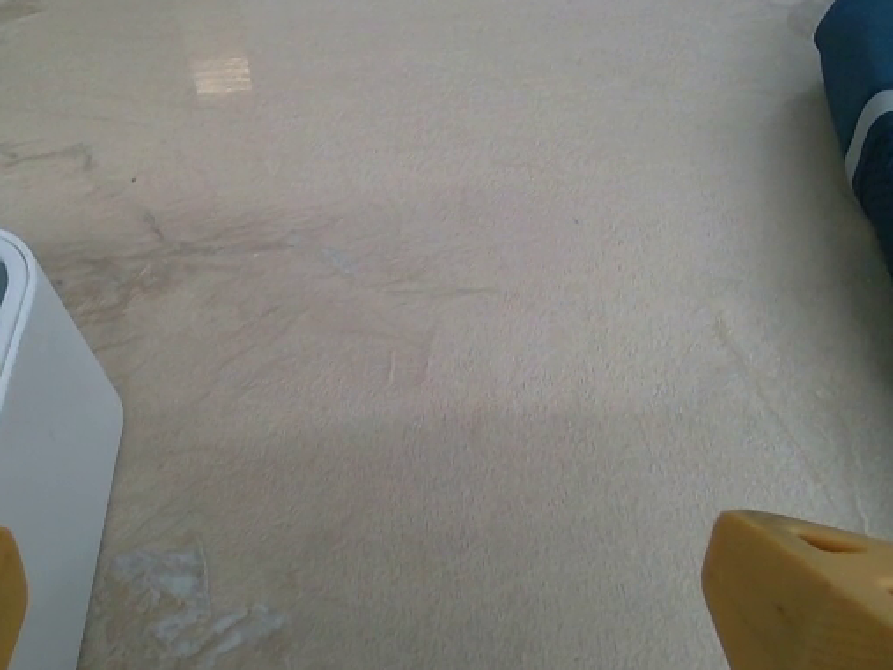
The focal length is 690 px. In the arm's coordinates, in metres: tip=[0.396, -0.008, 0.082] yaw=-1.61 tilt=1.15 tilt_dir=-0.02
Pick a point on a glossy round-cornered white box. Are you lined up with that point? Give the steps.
Glossy round-cornered white box: pixel (60, 443)
Going straight down, the gripper lands at: (371, 660)
Error right in the picture ≈ -0.064 m
Error up in the picture ≈ 0.034 m
Picture right, in the arm's axes = (cos(yaw), sin(yaw)) = (cos(-1.61), sin(-1.61)) = (-0.039, -0.999)
Picture up, in the arm's axes = (-sin(yaw), cos(yaw)) = (0.999, -0.039)
Move = error right · picture right + error up · picture up = -0.064 · (-0.039, -0.999) + 0.034 · (0.999, -0.039) = (0.036, 0.063) m
New position = tip + move = (0.396, -0.008) + (0.036, 0.063) = (0.432, 0.055) m
Length of the move = √(0.036² + 0.063²) = 0.073 m
Lined up (within 0.02 m)? 0.073 ≥ 0.02, so no
